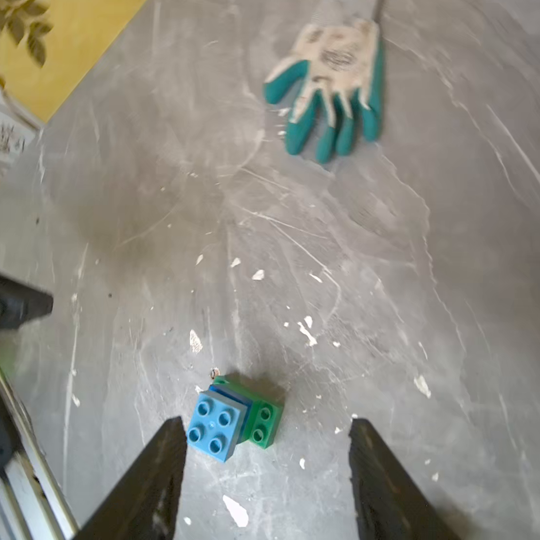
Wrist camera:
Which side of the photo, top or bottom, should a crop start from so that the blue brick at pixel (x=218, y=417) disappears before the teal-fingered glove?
Bottom

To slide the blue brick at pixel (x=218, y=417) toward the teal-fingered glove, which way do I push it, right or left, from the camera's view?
Right

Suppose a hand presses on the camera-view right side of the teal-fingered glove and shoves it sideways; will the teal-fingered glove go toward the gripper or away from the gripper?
Toward the gripper

